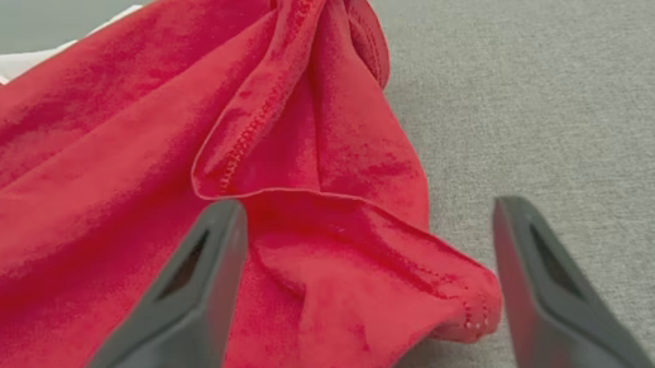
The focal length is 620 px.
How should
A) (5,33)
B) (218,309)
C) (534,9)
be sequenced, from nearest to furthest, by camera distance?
(218,309) < (534,9) < (5,33)

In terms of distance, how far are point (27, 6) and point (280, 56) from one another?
2.101ft

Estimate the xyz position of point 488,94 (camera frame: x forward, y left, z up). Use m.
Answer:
(0.291, -0.076, 0.042)

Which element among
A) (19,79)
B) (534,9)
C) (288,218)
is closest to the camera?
(288,218)

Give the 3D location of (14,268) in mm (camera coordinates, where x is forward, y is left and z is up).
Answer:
(207, 102, -28)

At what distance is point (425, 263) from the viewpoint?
176 millimetres

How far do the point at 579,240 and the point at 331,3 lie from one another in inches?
4.73

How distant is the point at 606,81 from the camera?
0.948ft

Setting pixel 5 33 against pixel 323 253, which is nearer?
pixel 323 253

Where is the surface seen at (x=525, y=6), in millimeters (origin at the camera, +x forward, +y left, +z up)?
(370, -120, 106)

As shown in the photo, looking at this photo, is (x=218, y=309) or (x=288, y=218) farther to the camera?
(x=288, y=218)

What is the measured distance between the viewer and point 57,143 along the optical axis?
0.246 m

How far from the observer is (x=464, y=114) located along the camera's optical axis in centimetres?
28.1

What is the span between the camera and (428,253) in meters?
0.178

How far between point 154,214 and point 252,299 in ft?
0.151

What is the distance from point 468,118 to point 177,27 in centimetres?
13.0

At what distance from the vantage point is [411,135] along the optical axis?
0.273m

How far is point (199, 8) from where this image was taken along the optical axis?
0.250m

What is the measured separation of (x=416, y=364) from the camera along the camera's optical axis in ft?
0.615

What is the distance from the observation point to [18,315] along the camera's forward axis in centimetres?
20.7

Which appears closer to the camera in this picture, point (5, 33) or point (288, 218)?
point (288, 218)

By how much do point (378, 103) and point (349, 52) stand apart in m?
0.021

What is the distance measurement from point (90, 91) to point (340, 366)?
0.155 m
